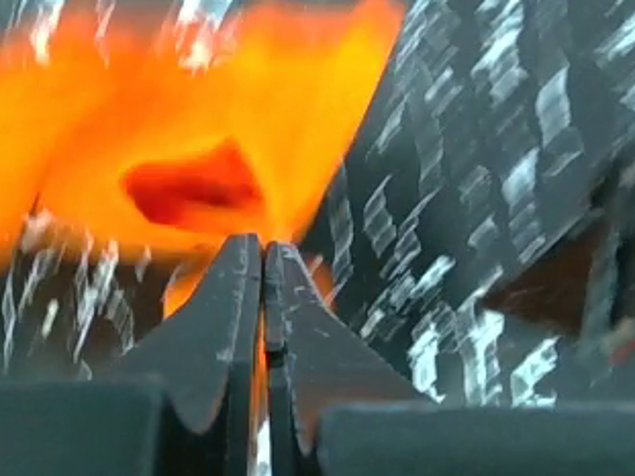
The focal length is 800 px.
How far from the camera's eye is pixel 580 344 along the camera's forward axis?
39.1 cm

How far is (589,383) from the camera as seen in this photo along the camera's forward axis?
0.54 m

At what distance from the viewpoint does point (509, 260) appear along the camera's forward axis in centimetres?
53.5

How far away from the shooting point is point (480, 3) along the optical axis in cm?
57.1

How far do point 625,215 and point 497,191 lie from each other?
0.542 ft

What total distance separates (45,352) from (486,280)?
27.5 cm

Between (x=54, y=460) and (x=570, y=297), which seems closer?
(x=54, y=460)

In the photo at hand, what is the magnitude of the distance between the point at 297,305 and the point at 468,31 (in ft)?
1.61

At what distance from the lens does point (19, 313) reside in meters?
0.42

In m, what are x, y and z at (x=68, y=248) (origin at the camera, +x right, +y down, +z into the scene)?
(-0.137, 0.005, 0.434)

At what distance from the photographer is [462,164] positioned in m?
0.54

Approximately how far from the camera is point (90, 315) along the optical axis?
0.43 meters

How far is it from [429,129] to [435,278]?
3.93 inches

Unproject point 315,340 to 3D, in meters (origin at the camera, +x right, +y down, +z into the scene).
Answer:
(0.000, 0.012, 0.096)

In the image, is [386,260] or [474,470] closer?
[474,470]

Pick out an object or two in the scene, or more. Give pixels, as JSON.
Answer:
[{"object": "orange shirt", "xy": [92, 154]}]

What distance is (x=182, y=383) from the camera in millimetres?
82

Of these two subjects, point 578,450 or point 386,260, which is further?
point 386,260
